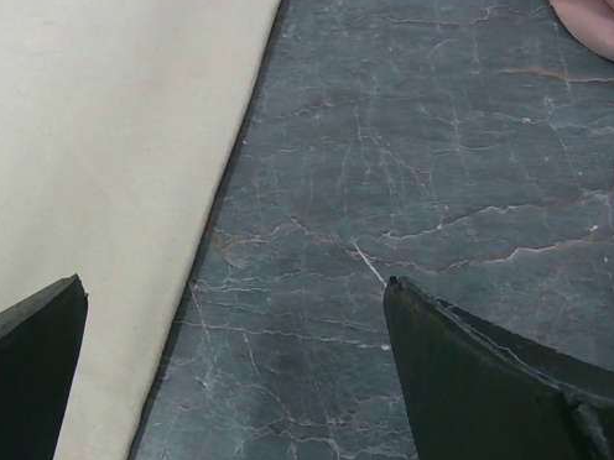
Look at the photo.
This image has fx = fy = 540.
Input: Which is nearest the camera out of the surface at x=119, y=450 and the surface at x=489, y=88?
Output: the surface at x=119, y=450
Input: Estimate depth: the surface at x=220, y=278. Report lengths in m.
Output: approx. 0.246 meters
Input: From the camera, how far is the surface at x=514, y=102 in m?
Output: approx. 0.272 meters
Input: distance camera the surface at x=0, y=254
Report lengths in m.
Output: approx. 0.254 meters
